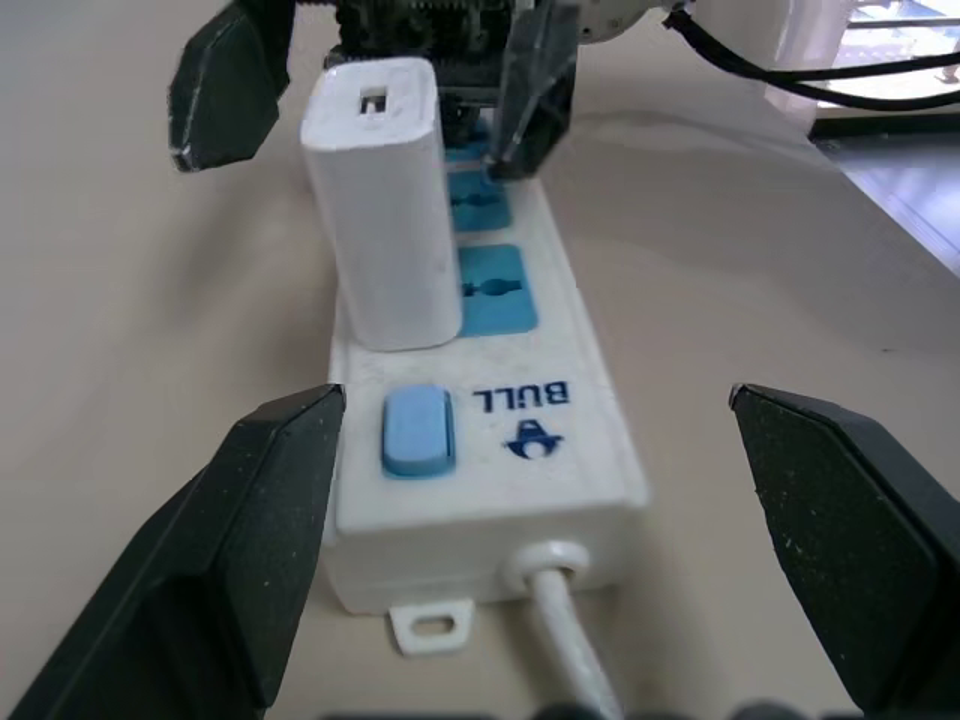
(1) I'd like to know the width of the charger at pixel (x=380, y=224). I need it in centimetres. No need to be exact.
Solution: 2
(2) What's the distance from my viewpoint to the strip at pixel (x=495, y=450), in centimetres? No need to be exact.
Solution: 11
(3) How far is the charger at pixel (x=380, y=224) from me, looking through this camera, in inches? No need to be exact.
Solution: 4
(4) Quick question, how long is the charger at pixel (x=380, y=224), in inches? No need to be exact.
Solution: 2
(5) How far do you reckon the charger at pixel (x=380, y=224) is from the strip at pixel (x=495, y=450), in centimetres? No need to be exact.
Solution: 5
